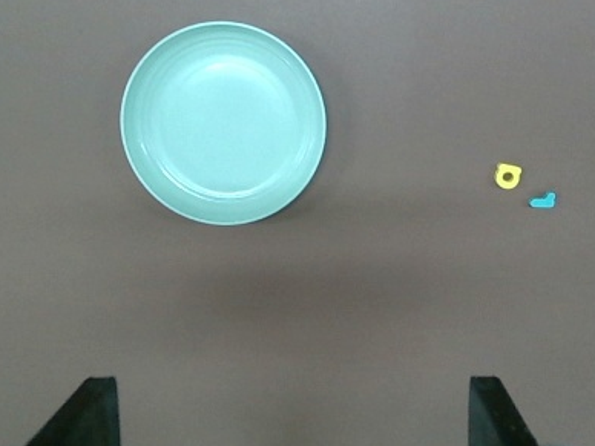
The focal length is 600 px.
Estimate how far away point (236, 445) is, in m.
0.657
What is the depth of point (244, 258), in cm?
62.2
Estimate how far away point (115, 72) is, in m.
0.586
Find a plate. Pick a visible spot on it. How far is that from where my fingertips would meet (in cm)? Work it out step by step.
Where the fingertips would meet: pixel (295, 389), depth ~ 16.4 cm
Plate: pixel (224, 104), depth ~ 58.9 cm
Forward = object depth - fingertip depth = 58.9 - 16.4 = 42.5 cm
Right of the fingertips ~ -9.7 cm
Down from the fingertips ~ -12.1 cm
Straight-line distance = sqrt(forward**2 + right**2 + down**2) = sqrt(42.5**2 + (-9.7)**2 + (-12.1)**2) = 45.2 cm
